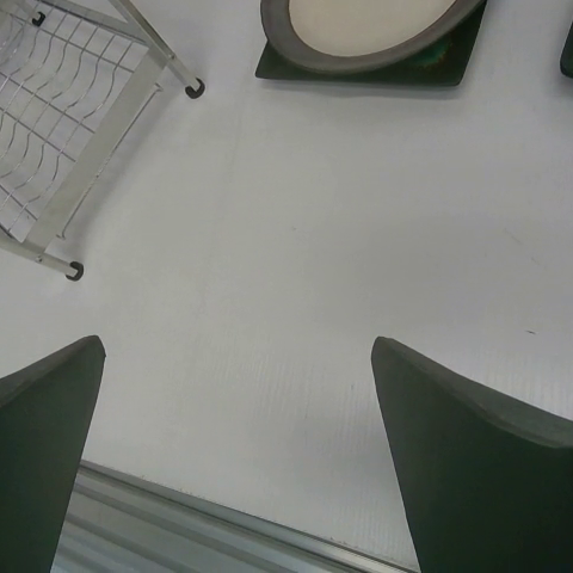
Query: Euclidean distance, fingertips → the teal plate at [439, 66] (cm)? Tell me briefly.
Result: About 37.1 cm.
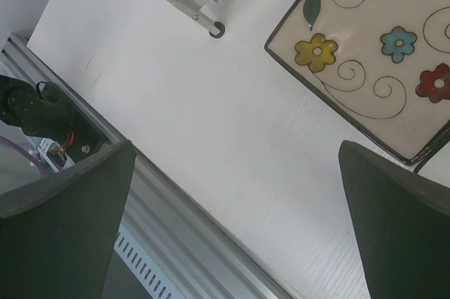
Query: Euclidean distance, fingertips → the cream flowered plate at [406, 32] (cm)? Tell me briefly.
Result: About 29.6 cm.
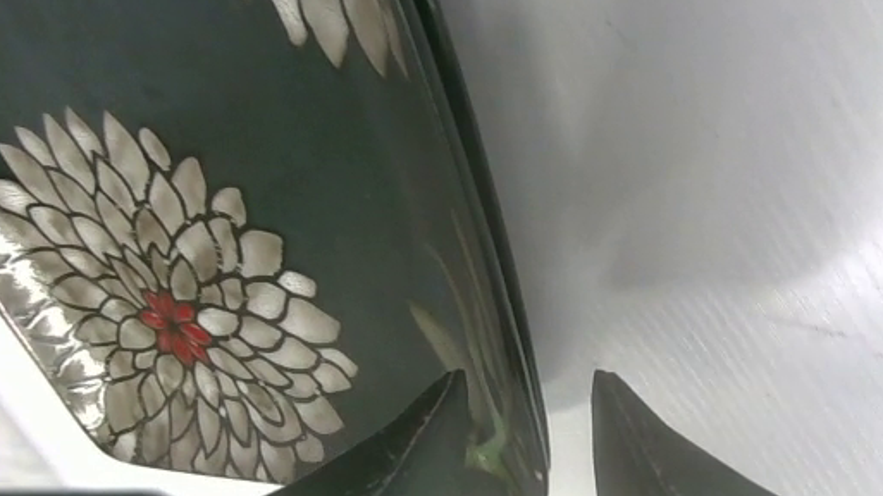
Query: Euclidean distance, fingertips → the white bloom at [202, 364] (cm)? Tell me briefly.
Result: About 14.2 cm.
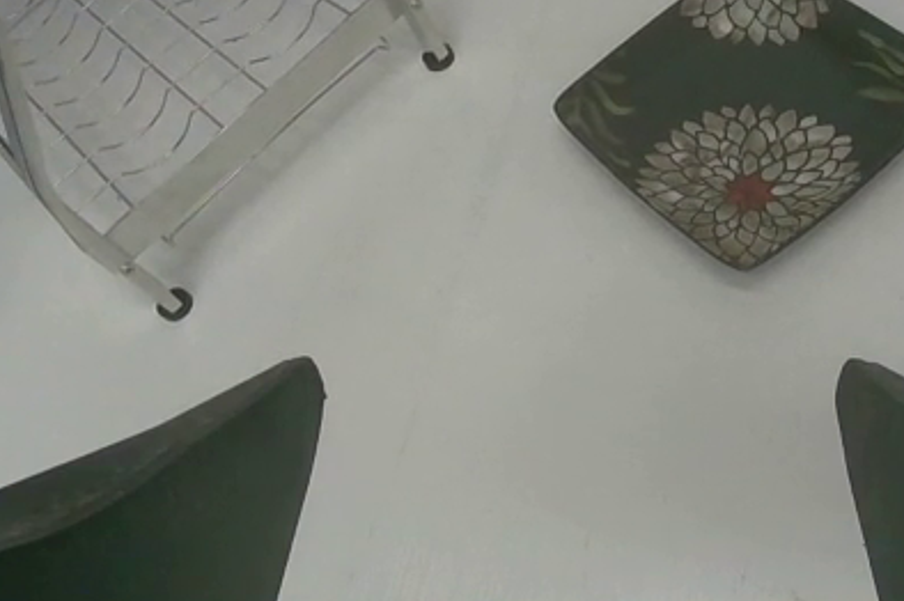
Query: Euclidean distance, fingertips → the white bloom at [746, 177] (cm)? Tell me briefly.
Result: About 42.5 cm.
